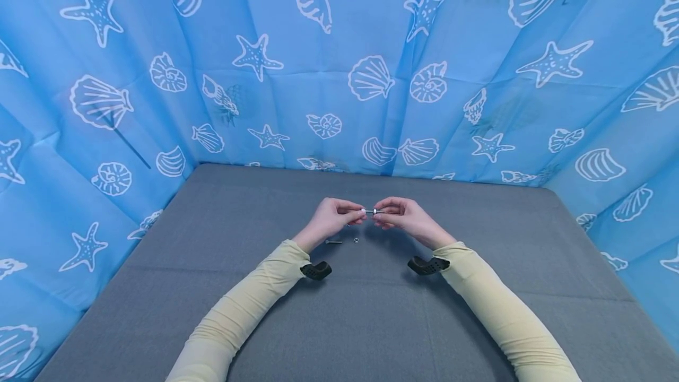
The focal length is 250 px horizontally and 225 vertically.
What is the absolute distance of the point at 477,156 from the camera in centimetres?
63.1

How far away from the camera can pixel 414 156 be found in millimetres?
635

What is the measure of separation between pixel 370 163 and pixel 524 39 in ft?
1.29

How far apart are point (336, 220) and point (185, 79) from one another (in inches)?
19.65

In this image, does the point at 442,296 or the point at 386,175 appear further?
the point at 386,175

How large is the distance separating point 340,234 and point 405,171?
27.9 centimetres

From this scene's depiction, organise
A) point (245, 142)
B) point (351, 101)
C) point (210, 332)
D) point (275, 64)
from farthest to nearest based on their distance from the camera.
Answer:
point (245, 142) → point (351, 101) → point (275, 64) → point (210, 332)

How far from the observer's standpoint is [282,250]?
0.42 m

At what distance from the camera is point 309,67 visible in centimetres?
50.5

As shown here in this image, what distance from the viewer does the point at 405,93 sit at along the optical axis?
1.643 ft

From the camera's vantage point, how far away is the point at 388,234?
1.887ft

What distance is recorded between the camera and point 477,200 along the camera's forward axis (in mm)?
657

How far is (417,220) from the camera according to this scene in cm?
45.5

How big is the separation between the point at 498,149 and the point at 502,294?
39.3 cm

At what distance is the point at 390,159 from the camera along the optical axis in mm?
653

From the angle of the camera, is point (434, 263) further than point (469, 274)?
Yes

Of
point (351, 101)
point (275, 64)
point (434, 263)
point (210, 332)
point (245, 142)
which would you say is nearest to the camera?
point (210, 332)

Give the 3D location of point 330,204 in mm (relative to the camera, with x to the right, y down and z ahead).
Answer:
(-9, 31, 479)

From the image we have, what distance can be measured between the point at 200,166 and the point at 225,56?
0.37m

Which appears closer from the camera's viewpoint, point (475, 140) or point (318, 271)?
point (318, 271)

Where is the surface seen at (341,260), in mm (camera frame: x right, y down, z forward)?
(13, 163, 525)

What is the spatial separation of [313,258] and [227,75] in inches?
18.50

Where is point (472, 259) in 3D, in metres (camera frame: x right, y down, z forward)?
(0.217, 0.122, 0.397)
